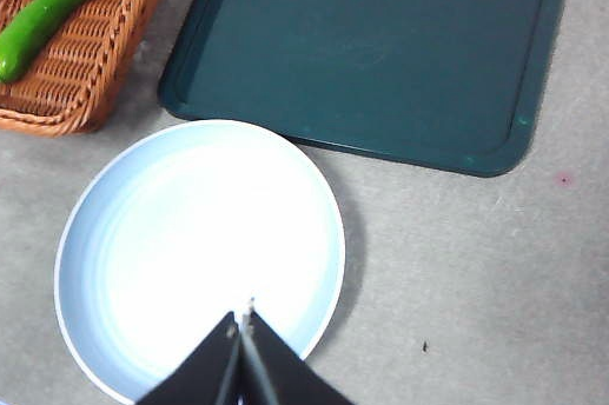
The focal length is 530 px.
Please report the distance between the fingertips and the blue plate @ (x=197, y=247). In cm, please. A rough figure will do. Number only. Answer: 25
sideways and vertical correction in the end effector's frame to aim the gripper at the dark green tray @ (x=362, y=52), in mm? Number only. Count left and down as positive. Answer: [-87, -47]
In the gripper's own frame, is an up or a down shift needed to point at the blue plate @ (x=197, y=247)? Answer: down
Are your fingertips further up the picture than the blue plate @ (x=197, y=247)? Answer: no
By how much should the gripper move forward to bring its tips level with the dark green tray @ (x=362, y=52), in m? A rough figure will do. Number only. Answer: 0.30
